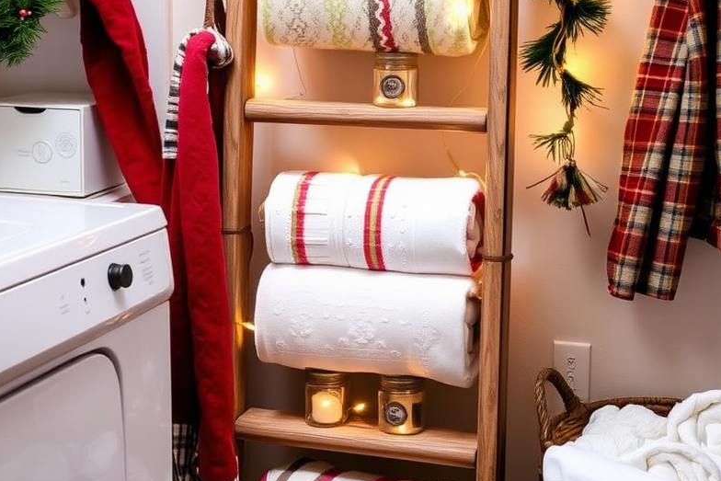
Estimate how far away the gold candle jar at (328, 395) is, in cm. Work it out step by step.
Opposite edges: (325, 371), (325, 427)
Real span ≈ 9.0 cm
Span in the image = 427 − 371 = 56 px
Focal length ≈ 1190 px
Depth = focal length × real span / span in the image = 1190 × 9.0 / 56 = 191.2 cm
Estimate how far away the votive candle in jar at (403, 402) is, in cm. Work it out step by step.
Opposite edges: (401, 376), (401, 435)
Real span ≈ 9.4 cm
Span in the image = 435 − 376 = 59 px
Depth = focal length × real span / span in the image = 1190 × 9.4 / 59 = 189.6 cm
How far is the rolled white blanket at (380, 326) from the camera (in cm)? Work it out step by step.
Opposite edges: (253, 319), (476, 336)
Real span ≈ 34.1 cm
Span in the image = √((476 − 253)² + (336 − 319)²) = 224 px
Depth = focal length × real span / span in the image = 1190 × 34.1 / 224 = 181.2 cm
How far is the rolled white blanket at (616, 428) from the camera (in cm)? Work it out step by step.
Opposite edges: (582, 432), (666, 432)
Real span ≈ 12.5 cm
Span in the image = 666 − 582 = 84 px
Depth = focal length × real span / span in the image = 1190 × 12.5 / 84 = 177.1 cm
